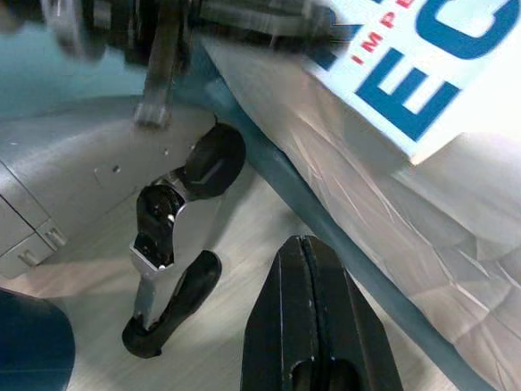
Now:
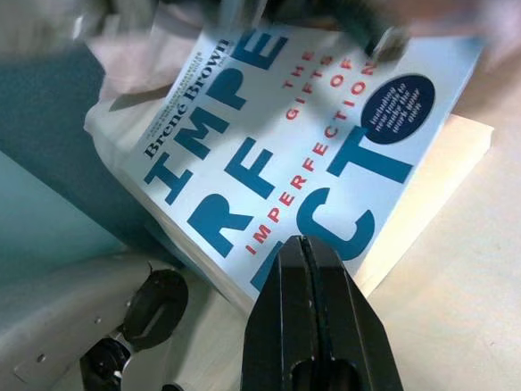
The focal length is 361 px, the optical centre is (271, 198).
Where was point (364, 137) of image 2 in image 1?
out of view
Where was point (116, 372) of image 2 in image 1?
[170, 216]
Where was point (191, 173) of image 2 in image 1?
out of view
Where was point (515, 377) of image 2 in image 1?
out of view
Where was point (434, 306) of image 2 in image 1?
out of view
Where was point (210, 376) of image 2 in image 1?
[245, 249]
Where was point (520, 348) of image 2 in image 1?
out of view
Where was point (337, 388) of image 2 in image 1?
on the gripper
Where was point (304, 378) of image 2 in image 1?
on the gripper
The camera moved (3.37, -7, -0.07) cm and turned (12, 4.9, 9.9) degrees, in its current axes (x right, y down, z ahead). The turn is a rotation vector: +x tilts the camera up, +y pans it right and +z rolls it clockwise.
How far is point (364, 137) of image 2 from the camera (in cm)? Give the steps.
In image 1: out of view, so can't triangulate
Depth by eye ≈ 15.0 cm
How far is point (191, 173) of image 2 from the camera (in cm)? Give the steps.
In image 1: out of view, so can't triangulate
Depth by eye ≈ 20.8 cm
